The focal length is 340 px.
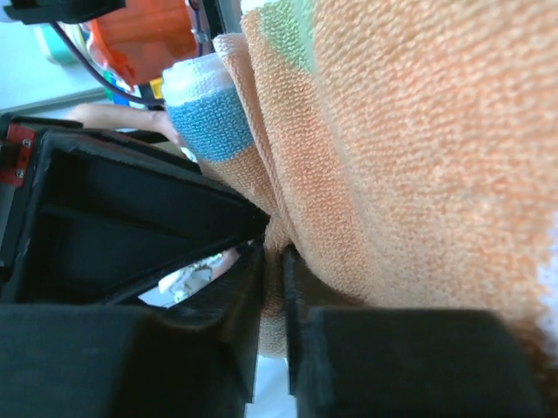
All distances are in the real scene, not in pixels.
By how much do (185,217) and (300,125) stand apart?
0.061 meters

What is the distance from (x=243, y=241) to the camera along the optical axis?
138 mm

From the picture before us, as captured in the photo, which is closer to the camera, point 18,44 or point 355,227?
point 355,227

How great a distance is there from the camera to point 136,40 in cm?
95.6

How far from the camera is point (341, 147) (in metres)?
0.090

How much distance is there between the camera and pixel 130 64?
102.1cm

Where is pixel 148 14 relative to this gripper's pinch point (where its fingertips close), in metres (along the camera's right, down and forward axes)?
(-0.369, -0.544, 0.774)

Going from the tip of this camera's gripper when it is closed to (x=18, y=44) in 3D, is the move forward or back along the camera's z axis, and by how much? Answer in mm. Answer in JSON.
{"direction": "forward", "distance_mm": 2043}

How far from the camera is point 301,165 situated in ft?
0.331

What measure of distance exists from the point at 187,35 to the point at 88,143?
1.036m

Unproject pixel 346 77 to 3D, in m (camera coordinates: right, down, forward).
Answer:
(0.014, -0.029, 0.078)

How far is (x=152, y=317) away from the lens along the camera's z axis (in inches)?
1.55

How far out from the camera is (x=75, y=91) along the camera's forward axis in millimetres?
2336

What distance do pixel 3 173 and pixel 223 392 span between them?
0.331 ft

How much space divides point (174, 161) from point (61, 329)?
0.127m

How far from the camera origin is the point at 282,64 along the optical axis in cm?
9.4

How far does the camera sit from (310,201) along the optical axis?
0.336 ft

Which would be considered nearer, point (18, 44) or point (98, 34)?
point (98, 34)

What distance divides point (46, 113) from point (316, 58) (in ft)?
9.367

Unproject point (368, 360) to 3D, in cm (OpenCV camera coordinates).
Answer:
(0.7, 1.4, 3.1)

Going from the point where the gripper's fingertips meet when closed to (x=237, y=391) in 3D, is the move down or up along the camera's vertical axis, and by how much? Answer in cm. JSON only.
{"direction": "down", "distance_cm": 2.4}

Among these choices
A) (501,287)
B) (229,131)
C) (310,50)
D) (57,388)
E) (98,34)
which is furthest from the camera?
(98,34)

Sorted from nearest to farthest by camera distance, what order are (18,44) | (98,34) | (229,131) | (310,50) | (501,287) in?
(501,287) < (310,50) < (229,131) < (98,34) < (18,44)

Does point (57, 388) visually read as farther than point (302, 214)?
No

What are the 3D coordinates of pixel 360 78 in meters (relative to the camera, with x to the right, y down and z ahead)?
(0.016, -0.028, 0.073)

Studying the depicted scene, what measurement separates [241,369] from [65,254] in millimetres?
87

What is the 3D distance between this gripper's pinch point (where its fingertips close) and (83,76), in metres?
2.736
